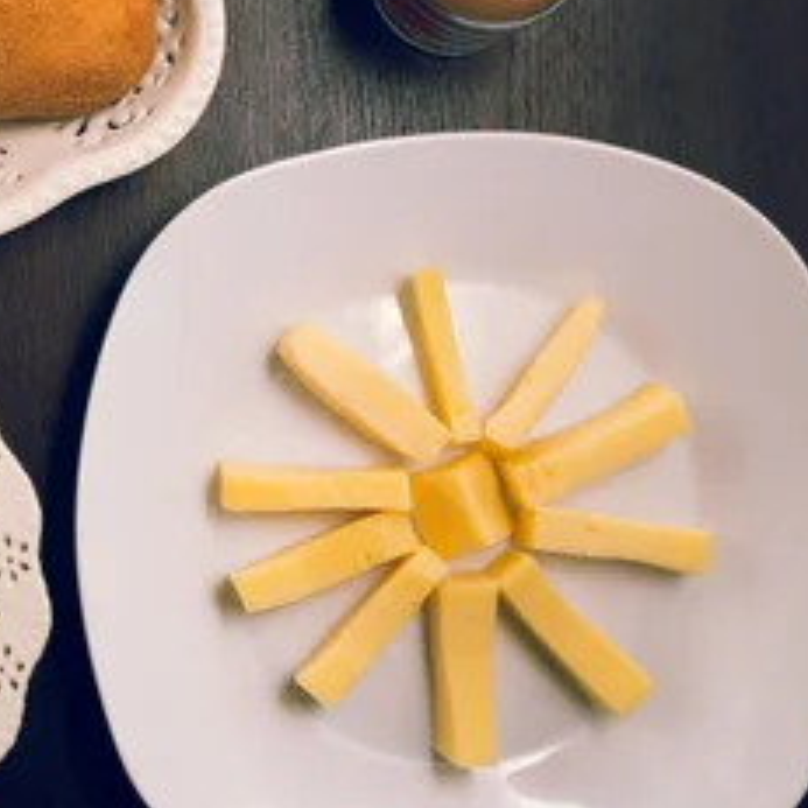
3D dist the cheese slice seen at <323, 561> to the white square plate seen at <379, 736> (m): 0.051
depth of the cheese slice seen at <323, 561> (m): 0.505
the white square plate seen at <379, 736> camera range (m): 0.518
